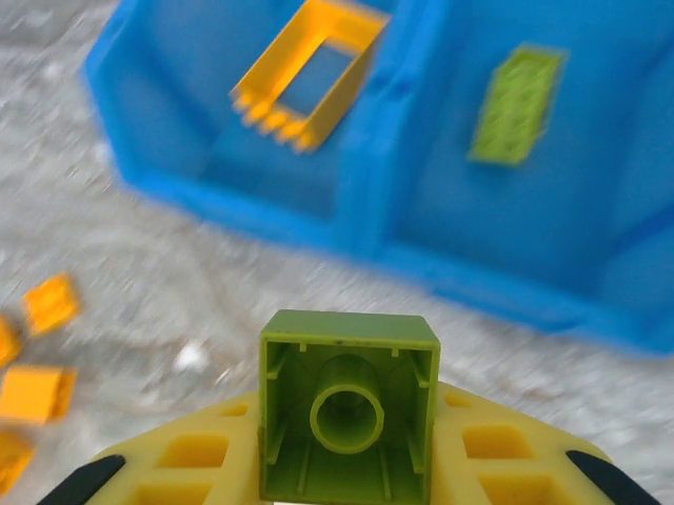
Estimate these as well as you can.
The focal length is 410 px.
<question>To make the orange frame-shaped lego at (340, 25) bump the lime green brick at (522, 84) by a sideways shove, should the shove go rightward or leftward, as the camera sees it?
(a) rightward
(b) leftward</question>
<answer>a</answer>
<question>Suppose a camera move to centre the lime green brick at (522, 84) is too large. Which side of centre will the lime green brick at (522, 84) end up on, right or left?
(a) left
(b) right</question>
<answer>a</answer>
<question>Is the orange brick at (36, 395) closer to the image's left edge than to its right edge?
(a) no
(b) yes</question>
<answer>b</answer>
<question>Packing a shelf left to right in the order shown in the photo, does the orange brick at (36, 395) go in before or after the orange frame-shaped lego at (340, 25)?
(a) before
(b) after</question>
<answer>a</answer>
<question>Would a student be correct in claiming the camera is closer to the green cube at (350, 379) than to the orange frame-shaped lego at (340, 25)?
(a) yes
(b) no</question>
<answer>a</answer>
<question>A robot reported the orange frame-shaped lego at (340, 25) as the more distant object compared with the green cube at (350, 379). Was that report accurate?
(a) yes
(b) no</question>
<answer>a</answer>
